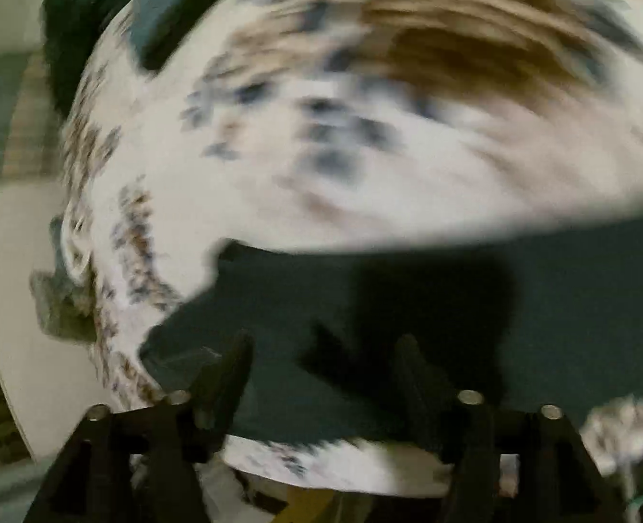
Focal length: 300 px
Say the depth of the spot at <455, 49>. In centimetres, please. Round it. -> 10 centimetres
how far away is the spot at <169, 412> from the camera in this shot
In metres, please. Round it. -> 0.07 metres
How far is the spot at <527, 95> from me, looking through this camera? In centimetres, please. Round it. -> 9 centimetres
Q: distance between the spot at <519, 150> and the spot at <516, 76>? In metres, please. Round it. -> 0.04 metres
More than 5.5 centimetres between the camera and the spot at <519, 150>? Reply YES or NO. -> YES
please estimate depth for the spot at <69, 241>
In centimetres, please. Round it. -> 56 centimetres
